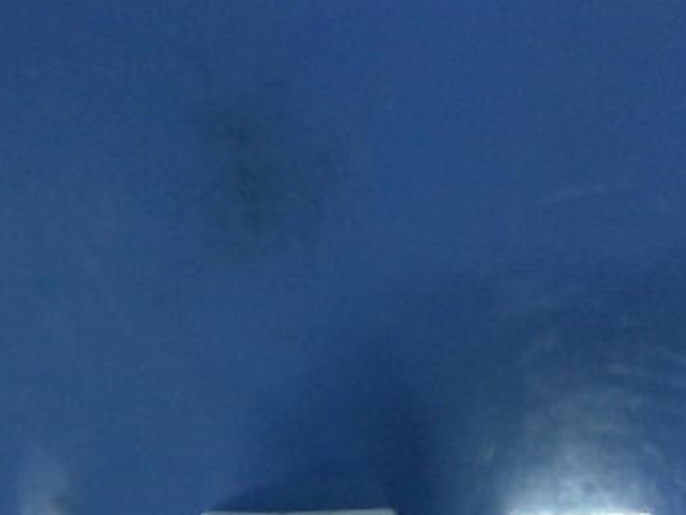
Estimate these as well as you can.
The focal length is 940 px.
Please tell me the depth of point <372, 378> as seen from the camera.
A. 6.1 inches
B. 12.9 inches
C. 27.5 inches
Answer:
A. 6.1 inches
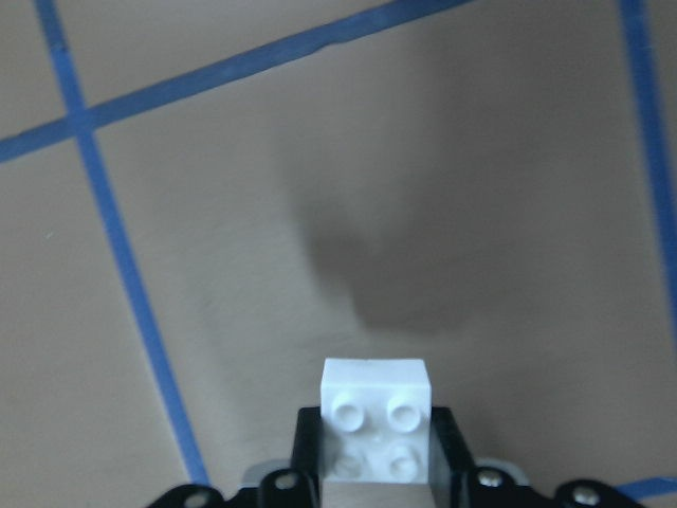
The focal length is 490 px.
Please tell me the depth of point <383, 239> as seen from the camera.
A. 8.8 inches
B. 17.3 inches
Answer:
A. 8.8 inches
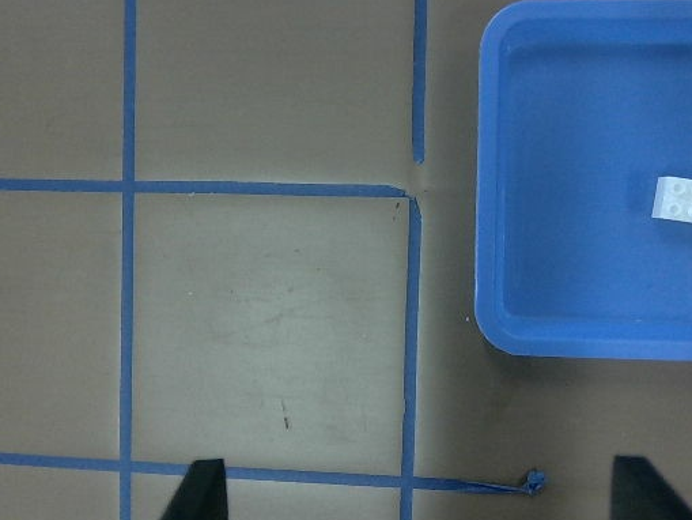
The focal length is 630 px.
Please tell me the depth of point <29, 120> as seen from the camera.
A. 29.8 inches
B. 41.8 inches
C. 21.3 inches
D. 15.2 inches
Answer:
C. 21.3 inches
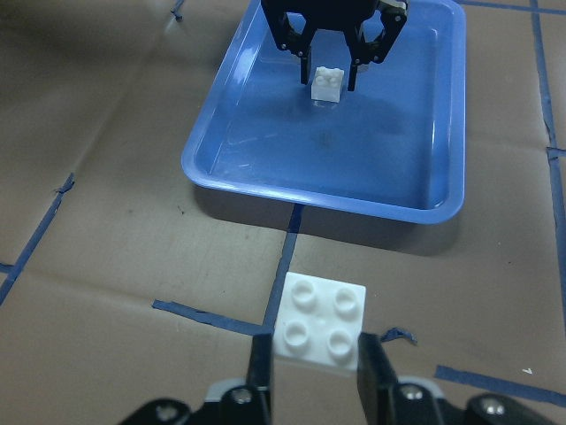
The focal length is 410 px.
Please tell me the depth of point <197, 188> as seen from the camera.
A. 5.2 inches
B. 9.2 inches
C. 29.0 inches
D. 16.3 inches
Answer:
D. 16.3 inches
